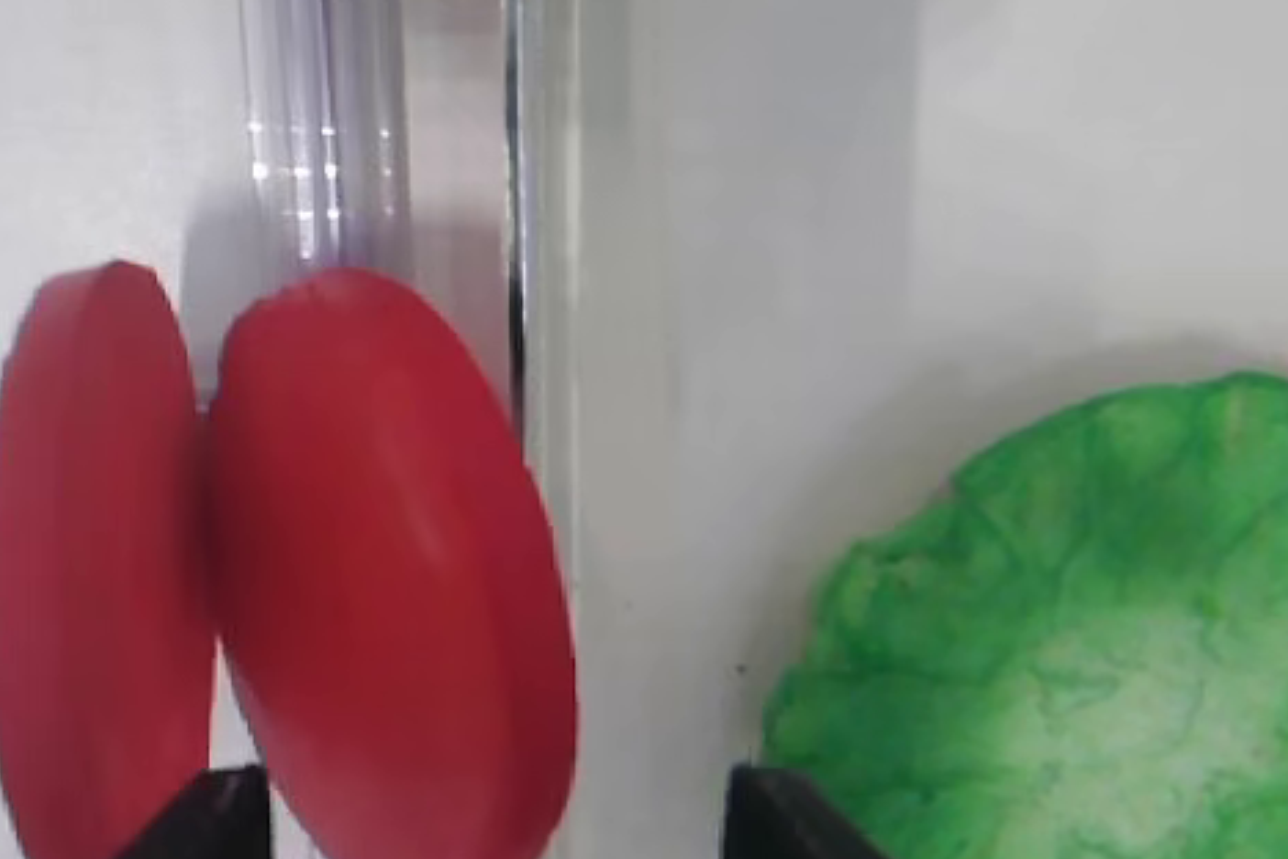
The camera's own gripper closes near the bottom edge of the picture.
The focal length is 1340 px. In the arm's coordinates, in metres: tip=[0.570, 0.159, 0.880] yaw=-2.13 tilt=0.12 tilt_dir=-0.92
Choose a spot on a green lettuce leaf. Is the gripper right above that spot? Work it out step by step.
Green lettuce leaf: pixel (1077, 692)
Where the gripper would land: (489, 723)
Gap right in the picture ≈ 0.091 m
Gap up in the picture ≈ -0.021 m, after correcting for the viewing angle (in raw pixels, the point is above the landing spot)
Picture right, in the arm's axes = (cos(yaw), sin(yaw)) = (cos(-2.13), sin(-2.13)) = (-0.531, -0.848)
Picture up, in the arm's axes = (-sin(yaw), cos(yaw)) = (0.848, -0.531)
Move = gap right × picture right + gap up × picture up = 0.091 × (-0.531, -0.848) + (-0.021) × (0.848, -0.531) = (-0.066, -0.066) m
Target = tip + move = (0.570, 0.159) + (-0.066, -0.066) = (0.504, 0.093) m
Distance to move = √((-0.066)² + (-0.066)²) = 0.093 m
Lined up (within 0.02 m)? 0.093 ≥ 0.02, so no
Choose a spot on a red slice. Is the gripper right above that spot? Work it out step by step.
Red slice: pixel (381, 543)
Where the gripper would land: (489, 723)
Gap right in the picture ≈ -0.011 m
Gap up in the picture ≈ 0.019 m
Picture right, in the arm's axes = (cos(yaw), sin(yaw)) = (cos(-2.13), sin(-2.13)) = (-0.531, -0.848)
Picture up, in the arm's axes = (-sin(yaw), cos(yaw)) = (0.848, -0.531)
Move = gap right × picture right + gap up × picture up = -0.011 × (-0.531, -0.848) + 0.019 × (0.848, -0.531) = (0.022, -0.001) m
Target = tip + move = (0.570, 0.159) + (0.022, -0.001) = (0.592, 0.158) m
Distance to move = √(0.022² + (-0.001)²) = 0.022 m
Lined up (within 0.02 m)? 0.022 ≥ 0.02, so no
